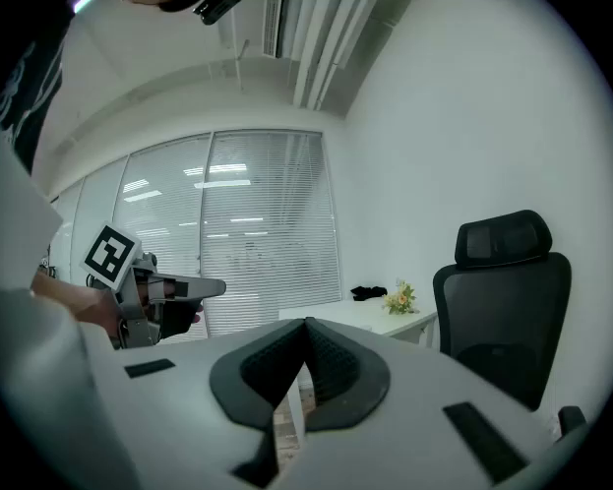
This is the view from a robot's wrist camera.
Query: Estimate the distance between the camera and the point at [357, 213]. Give it in centimetres.
Result: approx. 123.3 cm
Query: Estimate the distance between the camera and the point at [242, 239]. Give it in centimetres.
Result: approx. 104.5 cm
Query: Estimate the distance between the camera and the point at [368, 200]. Give it in centimetres.
Result: approx. 117.0 cm
Query: Estimate the distance between the camera and the point at [373, 127]. Give it in centimetres.
Result: approx. 95.7 cm
Query: Estimate the distance between the camera and the point at [304, 236]. Give it in centimetres.
Result: approx. 114.1 cm
Query: Estimate the distance between the camera and the point at [426, 128]. Give it in centimetres.
Result: approx. 53.8 cm
Query: What's the length of the vector from the point at [368, 200] to the point at [242, 239], in centimetres?
Result: approx. 105.5 cm
Query: Need depth of the point at [349, 141] from the camera. Give it in centimetres.
Result: approx. 133.3 cm
